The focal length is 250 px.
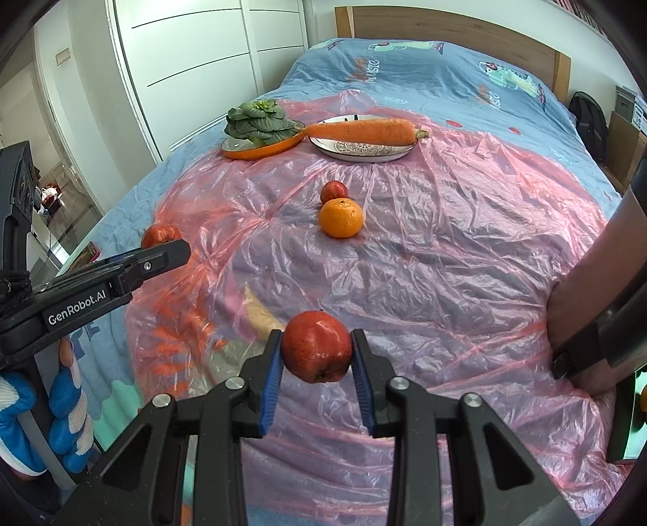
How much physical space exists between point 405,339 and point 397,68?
42.47 inches

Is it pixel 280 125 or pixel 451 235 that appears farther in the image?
pixel 280 125

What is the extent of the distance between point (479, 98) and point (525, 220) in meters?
0.828

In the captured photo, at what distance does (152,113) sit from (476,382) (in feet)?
3.751

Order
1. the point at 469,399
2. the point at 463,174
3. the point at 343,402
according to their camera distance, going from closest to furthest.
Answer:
the point at 469,399, the point at 343,402, the point at 463,174

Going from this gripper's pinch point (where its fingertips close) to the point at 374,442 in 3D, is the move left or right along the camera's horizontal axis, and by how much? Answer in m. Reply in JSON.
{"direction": "right", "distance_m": 0.038}

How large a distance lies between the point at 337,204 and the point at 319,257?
0.185 feet

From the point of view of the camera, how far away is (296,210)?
0.282 meters

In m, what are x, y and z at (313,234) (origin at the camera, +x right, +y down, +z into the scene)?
(-0.002, -0.038, 0.257)

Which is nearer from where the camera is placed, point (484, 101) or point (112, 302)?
point (112, 302)

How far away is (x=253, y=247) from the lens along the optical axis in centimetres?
25.1

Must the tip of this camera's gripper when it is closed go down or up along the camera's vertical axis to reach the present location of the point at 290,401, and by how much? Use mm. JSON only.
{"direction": "down", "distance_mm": 56}

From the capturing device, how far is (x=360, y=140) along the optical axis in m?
0.362

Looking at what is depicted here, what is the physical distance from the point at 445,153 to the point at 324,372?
0.393 meters

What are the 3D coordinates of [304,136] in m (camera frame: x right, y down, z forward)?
(-0.022, -0.258, 0.425)

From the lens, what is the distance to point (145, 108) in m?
0.619

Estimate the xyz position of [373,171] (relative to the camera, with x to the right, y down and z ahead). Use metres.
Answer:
(0.078, -0.136, 0.315)

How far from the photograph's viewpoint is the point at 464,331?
0.172 meters

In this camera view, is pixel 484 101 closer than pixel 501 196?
No

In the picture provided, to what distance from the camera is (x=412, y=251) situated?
0.226 m

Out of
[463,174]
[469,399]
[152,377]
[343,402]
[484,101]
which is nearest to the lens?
[469,399]

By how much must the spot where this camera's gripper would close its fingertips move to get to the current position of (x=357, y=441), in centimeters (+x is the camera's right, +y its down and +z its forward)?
(2.6, 7.6, 0.7)

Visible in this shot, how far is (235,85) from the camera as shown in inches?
37.17

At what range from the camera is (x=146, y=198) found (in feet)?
1.283

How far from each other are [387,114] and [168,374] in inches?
22.59

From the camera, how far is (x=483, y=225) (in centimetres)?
22.4

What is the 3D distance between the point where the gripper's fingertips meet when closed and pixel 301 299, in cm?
8.4
